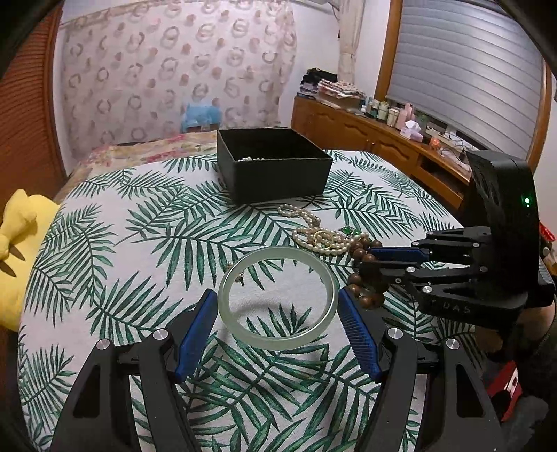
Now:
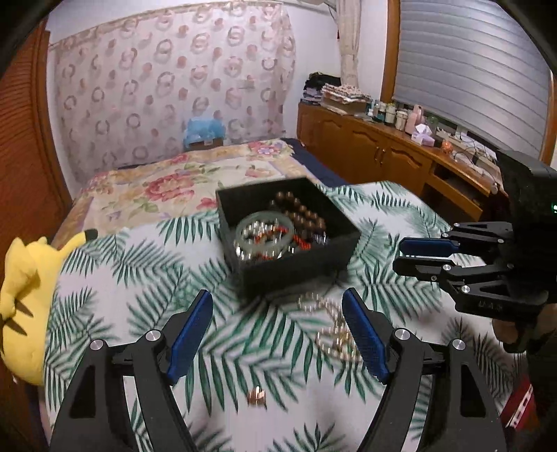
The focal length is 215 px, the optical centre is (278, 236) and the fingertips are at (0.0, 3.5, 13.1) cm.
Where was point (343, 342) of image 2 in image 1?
[317, 241]
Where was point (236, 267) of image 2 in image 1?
[228, 184]
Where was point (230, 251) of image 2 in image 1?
[224, 176]
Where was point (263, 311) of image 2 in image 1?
[248, 213]
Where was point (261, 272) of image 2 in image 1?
[251, 174]
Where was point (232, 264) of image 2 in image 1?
[225, 183]
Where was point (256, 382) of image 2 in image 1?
[235, 260]
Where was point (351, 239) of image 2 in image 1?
[325, 159]
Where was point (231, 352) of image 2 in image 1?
[216, 238]
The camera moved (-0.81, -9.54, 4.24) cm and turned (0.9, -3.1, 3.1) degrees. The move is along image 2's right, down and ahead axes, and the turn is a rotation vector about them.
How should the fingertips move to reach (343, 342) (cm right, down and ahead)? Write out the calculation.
Match in image 1: (317, 241)
Lens distortion: too large to triangulate
Depth ~ 17.9 cm
Right of the camera ~ 6.2 cm
Down from the camera ~ 10.1 cm
Offset = (right, down, depth) - fingertips = (6.2, 10.1, 17.9) - (0.0, 3.5, 13.1) = (6.2, 6.6, 4.8) cm
Between the fingers? no
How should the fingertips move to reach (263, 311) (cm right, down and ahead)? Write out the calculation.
Match in image 1: (248, 213)
Lens distortion: small
Without the rotation = (248, 213) rotated by (-0.9, 3.1, -3.1) degrees = (259, 218)
Parallax in y = 218 - 311 = -93 px
Pixels from centre = 218 - 236 = -18 px
Depth = (focal length * move down - pixels from centre * move ahead) / parallax = (215 * (-9.54) - (-18) * 4.24) / (-93) = (-2051.1 - (-76.32)) / (-93) = -1974.78 / (-93) = 21.2 cm
Right of the camera ~ -1.5 cm
Down from the camera ~ 7.8 cm
Offset = (right, down, depth) - fingertips = (-1.5, 7.8, 21.2) - (0.0, 3.5, 13.1) = (-1.5, 4.3, 8.1) cm
Between the fingers? no
